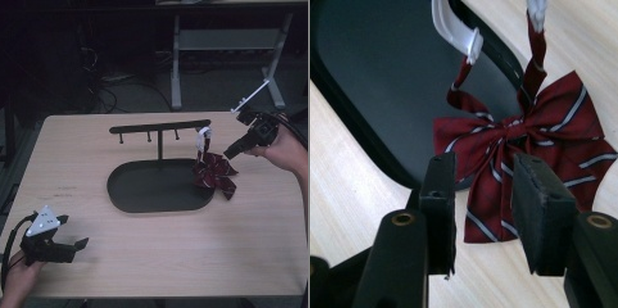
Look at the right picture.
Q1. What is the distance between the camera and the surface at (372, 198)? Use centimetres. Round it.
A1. 27 centimetres

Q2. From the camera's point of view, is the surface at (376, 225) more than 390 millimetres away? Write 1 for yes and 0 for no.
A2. 0

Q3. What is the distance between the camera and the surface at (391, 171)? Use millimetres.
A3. 268 millimetres

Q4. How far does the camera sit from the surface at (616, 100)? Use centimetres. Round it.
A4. 25 centimetres

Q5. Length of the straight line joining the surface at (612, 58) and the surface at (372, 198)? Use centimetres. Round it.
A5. 26 centimetres

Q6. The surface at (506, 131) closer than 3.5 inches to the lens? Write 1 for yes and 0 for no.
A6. 0

